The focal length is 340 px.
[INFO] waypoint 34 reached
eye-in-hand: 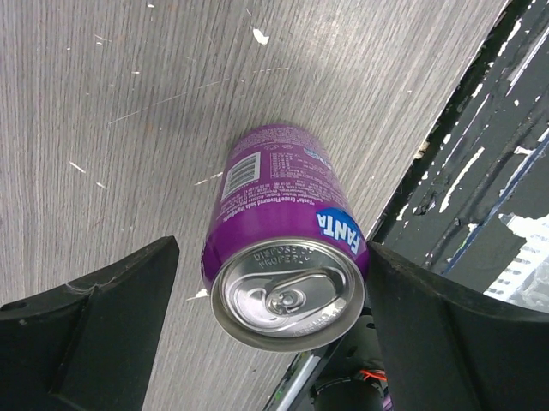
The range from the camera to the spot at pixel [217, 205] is 139 millimeters.
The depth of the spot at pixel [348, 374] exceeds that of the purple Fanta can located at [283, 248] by 194 millimeters.
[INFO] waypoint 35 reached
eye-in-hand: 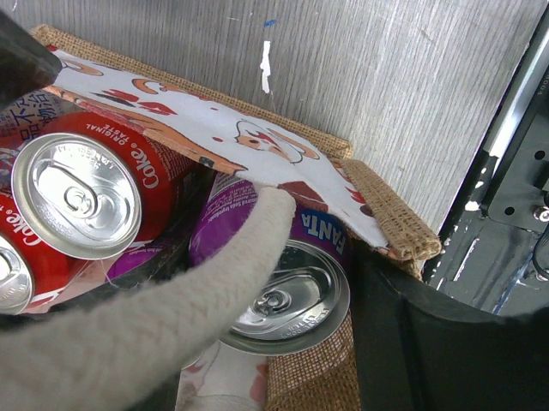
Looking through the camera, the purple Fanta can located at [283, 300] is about 117 millimeters away.
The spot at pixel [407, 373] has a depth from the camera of 74 millimeters.
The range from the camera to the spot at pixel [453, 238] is 250 millimeters.
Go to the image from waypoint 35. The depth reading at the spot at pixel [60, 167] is 132 millimeters.
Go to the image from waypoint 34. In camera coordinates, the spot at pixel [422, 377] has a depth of 89 millimeters.
